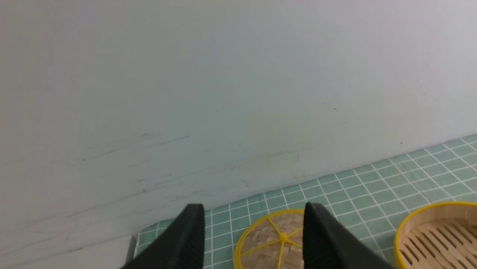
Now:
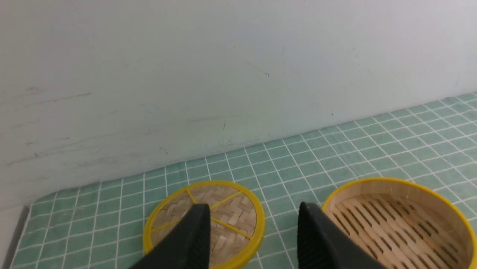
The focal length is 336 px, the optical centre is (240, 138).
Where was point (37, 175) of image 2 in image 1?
[144, 208]
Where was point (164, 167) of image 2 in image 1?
[246, 198]
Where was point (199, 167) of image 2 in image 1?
[277, 197]
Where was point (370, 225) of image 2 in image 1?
[446, 249]
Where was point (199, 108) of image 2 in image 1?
[274, 145]
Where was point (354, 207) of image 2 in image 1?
[429, 231]
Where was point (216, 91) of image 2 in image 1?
[289, 130]
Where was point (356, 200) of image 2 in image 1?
[430, 224]
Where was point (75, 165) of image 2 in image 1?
[173, 199]
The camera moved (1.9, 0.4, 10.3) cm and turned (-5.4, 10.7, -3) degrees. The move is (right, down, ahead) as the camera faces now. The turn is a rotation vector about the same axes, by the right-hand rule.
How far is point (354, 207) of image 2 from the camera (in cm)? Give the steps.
Match in image 1: (429, 231)
Lens distortion: small
Corrected for the turn = (429, 231) rotated by (5.4, -10.7, 3) degrees = (347, 199)
Disparity in y = 199 - 207 = -8 px, too small to triangulate
Estimated depth: about 60.4 cm
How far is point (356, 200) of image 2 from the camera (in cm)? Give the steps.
Match in image 1: (430, 224)
Lens distortion: small
Corrected for the turn = (430, 224) rotated by (5.4, -10.7, 3) degrees = (348, 193)
Disparity in x = 348 - 356 = -8 px, too small to triangulate
Estimated depth: about 61.5 cm
